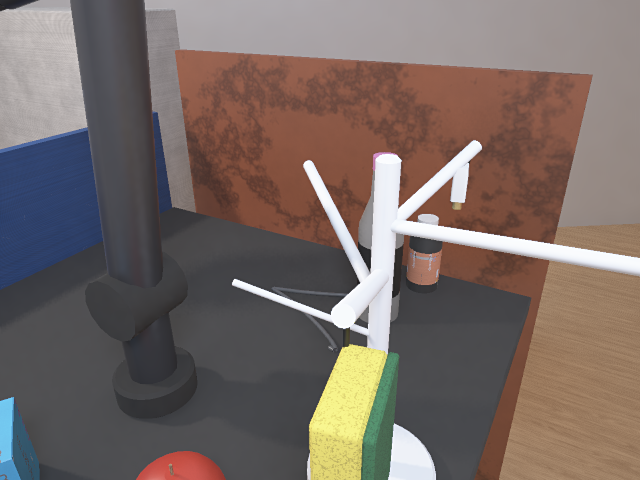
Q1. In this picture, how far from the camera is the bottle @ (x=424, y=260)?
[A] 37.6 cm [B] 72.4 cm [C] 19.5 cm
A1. B

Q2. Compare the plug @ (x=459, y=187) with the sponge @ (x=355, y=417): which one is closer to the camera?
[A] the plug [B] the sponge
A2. B

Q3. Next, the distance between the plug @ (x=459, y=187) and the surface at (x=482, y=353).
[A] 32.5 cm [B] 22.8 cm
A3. A

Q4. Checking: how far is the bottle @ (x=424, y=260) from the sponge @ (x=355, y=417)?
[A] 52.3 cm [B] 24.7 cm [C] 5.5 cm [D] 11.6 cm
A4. A

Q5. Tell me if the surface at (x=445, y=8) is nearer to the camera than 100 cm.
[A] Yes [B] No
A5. B

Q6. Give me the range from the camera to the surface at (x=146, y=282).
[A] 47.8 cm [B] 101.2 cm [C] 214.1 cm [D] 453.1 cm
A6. A

